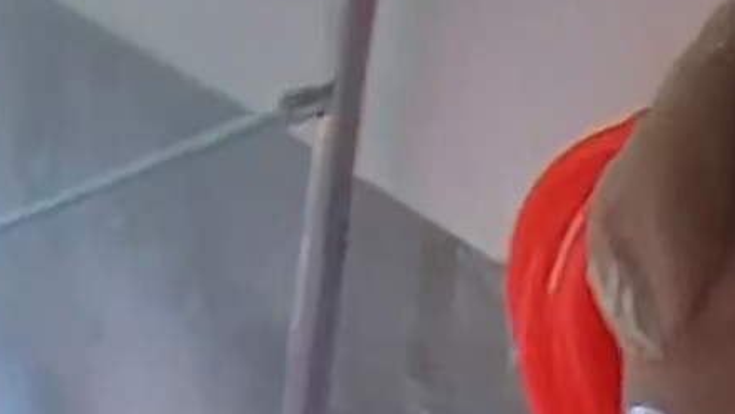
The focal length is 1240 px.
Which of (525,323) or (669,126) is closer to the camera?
(669,126)

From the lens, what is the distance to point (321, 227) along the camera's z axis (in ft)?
4.62

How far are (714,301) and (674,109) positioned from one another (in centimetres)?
11.2

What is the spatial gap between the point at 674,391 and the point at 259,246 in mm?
873

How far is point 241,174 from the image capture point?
52.59 inches

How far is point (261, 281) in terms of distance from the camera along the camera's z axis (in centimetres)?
160.8

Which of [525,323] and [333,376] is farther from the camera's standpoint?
[333,376]

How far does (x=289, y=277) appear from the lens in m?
1.57

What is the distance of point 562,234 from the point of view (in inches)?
35.98

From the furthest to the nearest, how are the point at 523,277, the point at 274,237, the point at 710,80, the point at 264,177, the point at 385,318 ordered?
the point at 385,318 → the point at 274,237 → the point at 264,177 → the point at 523,277 → the point at 710,80

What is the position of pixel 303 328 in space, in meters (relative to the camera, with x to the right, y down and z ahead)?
(-0.085, 0.161, 1.665)

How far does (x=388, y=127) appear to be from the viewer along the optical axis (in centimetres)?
112.6

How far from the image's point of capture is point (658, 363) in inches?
27.08

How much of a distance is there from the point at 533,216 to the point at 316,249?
598 mm

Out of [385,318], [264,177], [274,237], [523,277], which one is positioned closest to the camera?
[523,277]

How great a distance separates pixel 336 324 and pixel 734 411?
1009mm

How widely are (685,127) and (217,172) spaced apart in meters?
0.72

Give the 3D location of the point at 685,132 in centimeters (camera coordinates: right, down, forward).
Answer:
(18.8, -4.4, 72.5)

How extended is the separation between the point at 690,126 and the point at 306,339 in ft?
3.39

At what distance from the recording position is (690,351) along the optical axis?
2.193ft

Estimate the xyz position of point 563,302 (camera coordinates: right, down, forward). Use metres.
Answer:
(0.156, 0.076, 0.981)

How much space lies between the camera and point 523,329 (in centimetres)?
97.5
